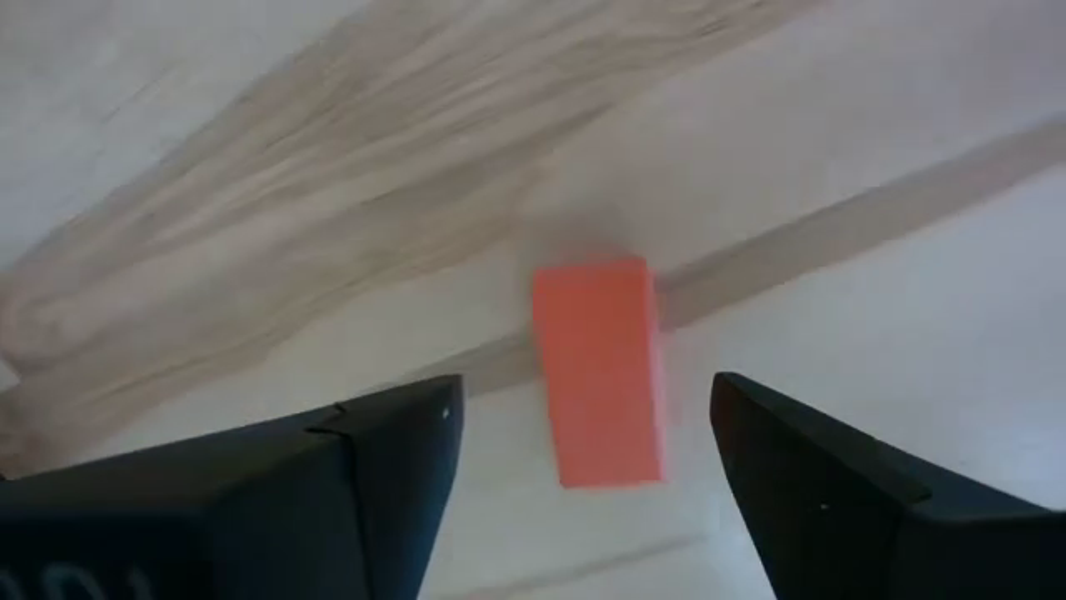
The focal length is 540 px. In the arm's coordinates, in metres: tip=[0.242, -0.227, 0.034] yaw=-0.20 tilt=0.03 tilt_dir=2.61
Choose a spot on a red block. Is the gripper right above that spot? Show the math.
Red block: at (598, 370)
Spot straight below the gripper: (582, 342)
Error right in the picture ≈ 0.005 m
Error up in the picture ≈ -0.007 m
Picture right, in the arm's axes = (cos(yaw), sin(yaw)) = (cos(-0.20), sin(-0.20)) = (0.980, -0.199)
Picture up, in the arm's axes = (-sin(yaw), cos(yaw)) = (0.199, 0.980)
Move = error right × picture right + error up × picture up = 0.005 × (0.980, -0.199) + (-0.007) × (0.199, 0.980) = (0.004, -0.008) m
Target = tip + move = (0.242, -0.227) + (0.004, -0.008) = (0.246, -0.235) m
Length of the move = √(0.004² + (-0.008)²) = 0.009 m
Lined up (within 0.02 m)? 0.009 < 0.02, so yes
